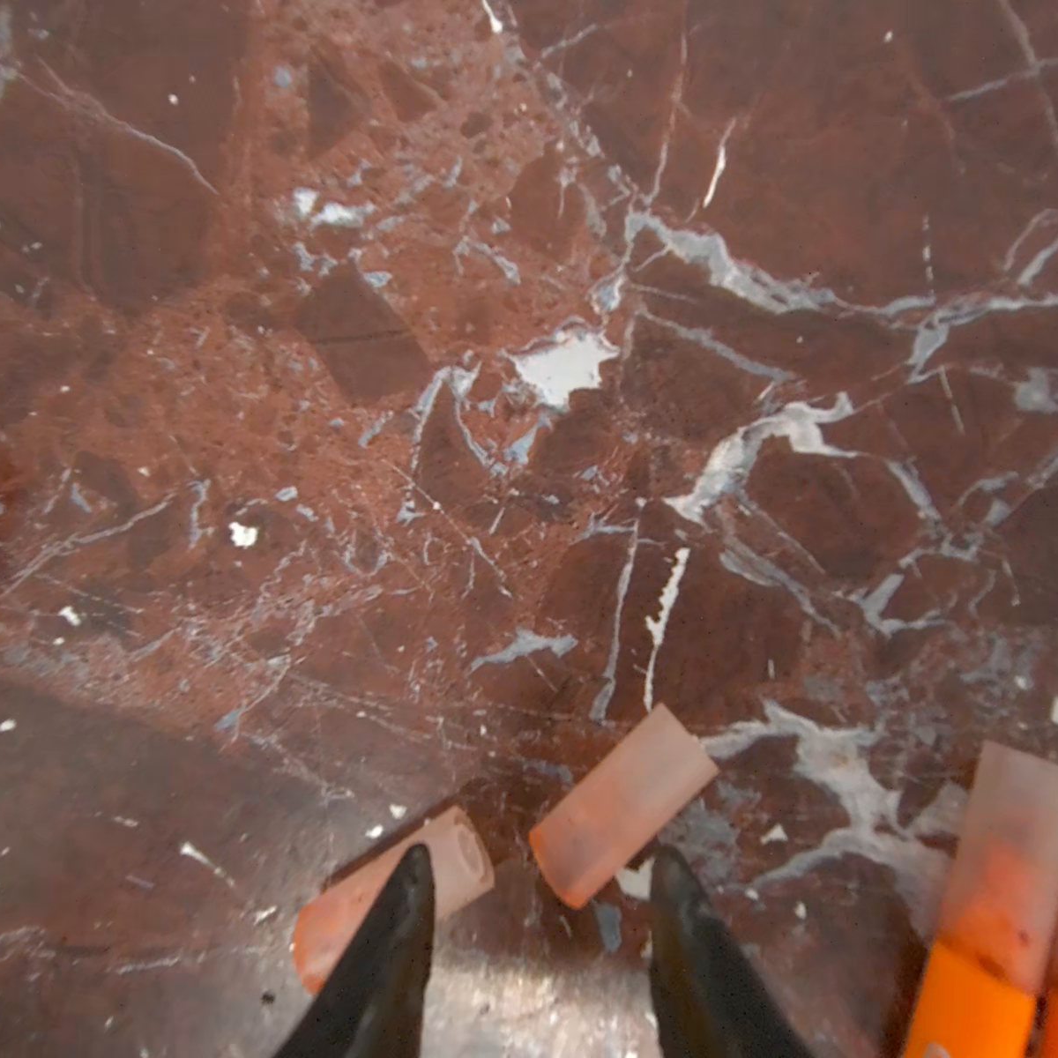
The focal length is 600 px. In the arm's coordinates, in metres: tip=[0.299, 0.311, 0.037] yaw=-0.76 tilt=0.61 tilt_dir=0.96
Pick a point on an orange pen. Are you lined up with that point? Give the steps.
Orange pen: at (975, 1008)
Going straight down, the gripper lands at: (537, 831)
Gap right in the image ≈ 0.074 m
Gap up in the image ≈ -0.025 m
Image right, in the arm's axes = (cos(yaw), sin(yaw)) = (cos(-0.76), sin(-0.76)) = (0.725, -0.689)
Image up, in the arm's axes = (-sin(yaw), cos(yaw)) = (0.689, 0.725)
Move = gap right × image right + gap up × image up = 0.074 × (0.725, -0.689) + (-0.025) × (0.689, 0.725) = (0.036, -0.069) m
Target = tip + move = (0.299, 0.311) + (0.036, -0.069) = (0.335, 0.242) m
Distance to move = √(0.036² + (-0.069)²) = 0.078 m
Lined up (within 0.02 m)? 0.078 ≥ 0.02, so no
